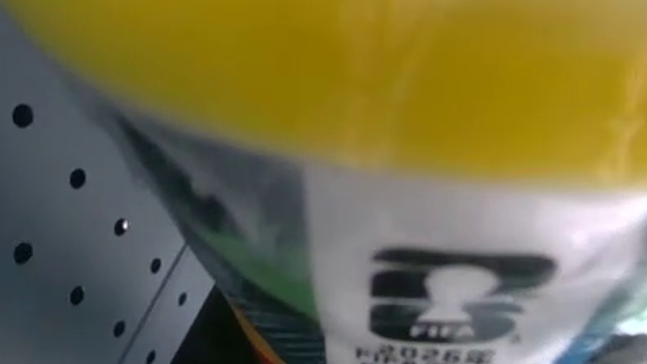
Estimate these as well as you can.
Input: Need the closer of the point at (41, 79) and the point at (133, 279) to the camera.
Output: The point at (41, 79)
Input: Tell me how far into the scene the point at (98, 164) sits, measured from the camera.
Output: 15.4 cm
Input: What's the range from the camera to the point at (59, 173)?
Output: 14.2 cm
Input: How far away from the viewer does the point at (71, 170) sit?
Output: 14.5 cm
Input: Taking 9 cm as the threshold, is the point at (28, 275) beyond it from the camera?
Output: Yes
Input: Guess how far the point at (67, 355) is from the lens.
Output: 15.3 cm
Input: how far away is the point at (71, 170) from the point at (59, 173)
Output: 0.4 cm
